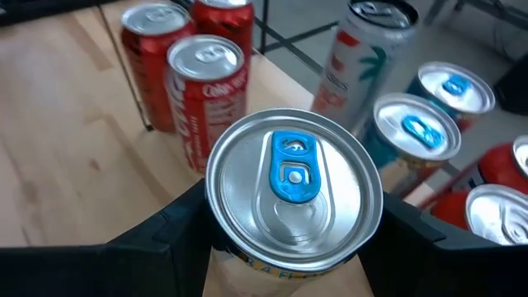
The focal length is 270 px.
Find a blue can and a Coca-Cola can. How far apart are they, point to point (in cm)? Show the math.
Blue can: pixel (444, 82), depth ≈ 18.6 cm
Coca-Cola can: pixel (206, 83), depth ≈ 18.4 cm
Difference in the image plane ≈ 16.6 cm
Depth difference = 18.6 - 18.4 = 0.2 cm
Straight-line distance = √(difference in the image plane² + depth difference²) = √(16.6² + 0.2²) = 16.6 cm
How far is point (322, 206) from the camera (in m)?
0.074
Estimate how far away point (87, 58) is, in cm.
44.1
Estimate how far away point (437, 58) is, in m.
2.110
